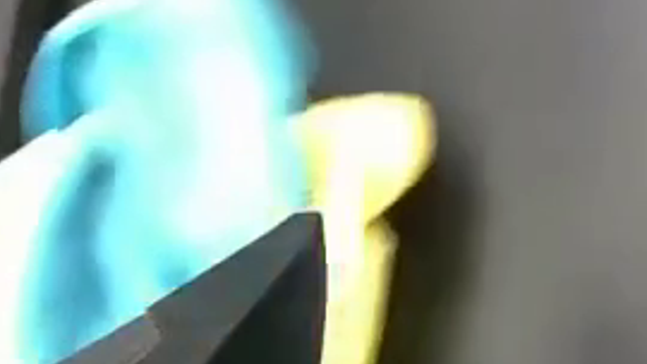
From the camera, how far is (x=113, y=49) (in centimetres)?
19.7

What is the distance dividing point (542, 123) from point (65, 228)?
136mm

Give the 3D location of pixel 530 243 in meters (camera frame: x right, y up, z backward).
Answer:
(0.062, -0.018, -0.227)

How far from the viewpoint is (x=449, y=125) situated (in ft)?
0.809

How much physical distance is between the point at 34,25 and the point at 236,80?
184mm

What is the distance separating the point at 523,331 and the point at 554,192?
0.042 meters

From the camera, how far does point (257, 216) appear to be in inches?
7.39

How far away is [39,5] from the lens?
33.8cm

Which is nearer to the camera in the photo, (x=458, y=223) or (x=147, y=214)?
(x=147, y=214)

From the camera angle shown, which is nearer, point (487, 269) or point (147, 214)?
point (147, 214)

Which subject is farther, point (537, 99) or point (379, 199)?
point (537, 99)

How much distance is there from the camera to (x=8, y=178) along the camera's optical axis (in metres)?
0.212

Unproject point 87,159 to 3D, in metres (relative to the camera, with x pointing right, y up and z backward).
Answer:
(-0.057, 0.006, -0.200)

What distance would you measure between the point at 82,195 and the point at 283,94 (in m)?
0.056

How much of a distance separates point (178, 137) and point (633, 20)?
138 millimetres

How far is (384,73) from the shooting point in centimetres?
26.2

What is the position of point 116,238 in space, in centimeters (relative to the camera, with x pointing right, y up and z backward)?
(-5.0, -1.3, -20.0)

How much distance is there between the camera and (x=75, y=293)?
19.6 cm

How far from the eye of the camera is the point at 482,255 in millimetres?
233

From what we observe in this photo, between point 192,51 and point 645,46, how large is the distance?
131 millimetres

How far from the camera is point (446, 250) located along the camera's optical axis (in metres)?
0.239
